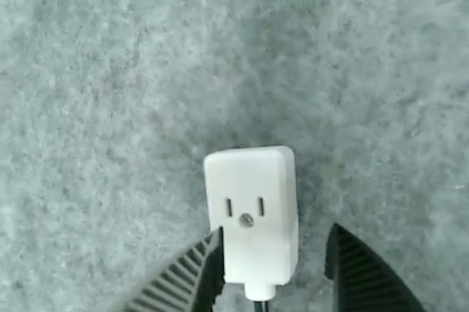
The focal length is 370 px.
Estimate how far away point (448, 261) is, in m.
0.132
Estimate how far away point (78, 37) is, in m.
0.179
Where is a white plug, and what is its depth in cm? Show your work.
Location: (250, 181)
Endpoints: (248, 148), (258, 301)
Span in the image = sqrt((258 - 248)**2 + (301 - 148)**2) = 153 px
Physical span ~ 5.2 cm
Distance from the camera = focal length * physical span / span in the image = 370 * 5.2 / 153 = 12.6 cm
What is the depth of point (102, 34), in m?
0.175
